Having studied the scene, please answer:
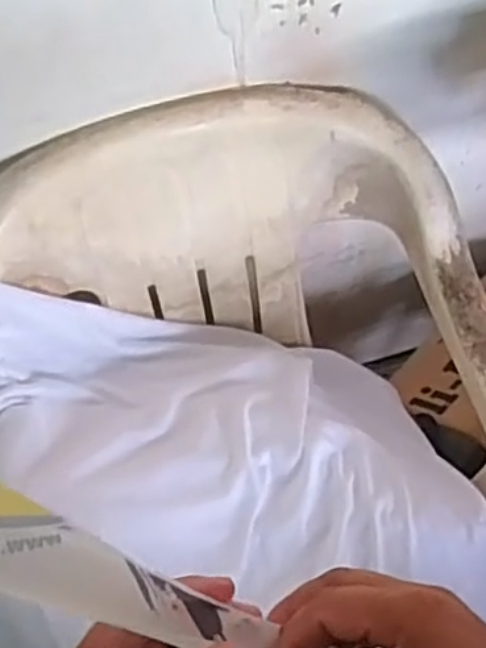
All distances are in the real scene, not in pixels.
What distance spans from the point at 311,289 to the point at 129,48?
0.460 meters

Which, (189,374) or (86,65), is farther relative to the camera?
(189,374)

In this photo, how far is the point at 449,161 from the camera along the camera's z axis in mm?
1061

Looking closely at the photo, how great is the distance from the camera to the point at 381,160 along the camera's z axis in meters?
0.871

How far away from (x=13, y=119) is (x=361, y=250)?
1.687 feet

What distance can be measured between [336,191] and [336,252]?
21.8 cm

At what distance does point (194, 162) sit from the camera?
865 mm

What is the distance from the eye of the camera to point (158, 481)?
79.1cm

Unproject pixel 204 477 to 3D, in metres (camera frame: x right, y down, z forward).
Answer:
(-0.038, 0.155, 0.810)

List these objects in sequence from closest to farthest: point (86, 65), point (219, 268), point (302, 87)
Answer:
point (86, 65) < point (302, 87) < point (219, 268)

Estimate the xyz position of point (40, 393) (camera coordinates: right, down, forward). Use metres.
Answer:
(-0.202, 0.073, 0.838)

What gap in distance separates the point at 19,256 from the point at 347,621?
625mm

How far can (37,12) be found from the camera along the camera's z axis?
0.724 metres

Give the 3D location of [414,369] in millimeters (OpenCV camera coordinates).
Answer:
(228, 62, 1075)

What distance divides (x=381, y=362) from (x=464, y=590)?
1.970ft

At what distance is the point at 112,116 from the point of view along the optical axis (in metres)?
0.808

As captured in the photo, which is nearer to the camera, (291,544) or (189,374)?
(291,544)

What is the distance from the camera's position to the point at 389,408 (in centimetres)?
101.0

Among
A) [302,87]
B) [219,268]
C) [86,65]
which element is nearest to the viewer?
[86,65]

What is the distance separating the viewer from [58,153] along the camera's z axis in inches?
31.94

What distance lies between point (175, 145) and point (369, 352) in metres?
0.606

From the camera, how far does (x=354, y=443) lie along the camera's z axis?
2.863 feet
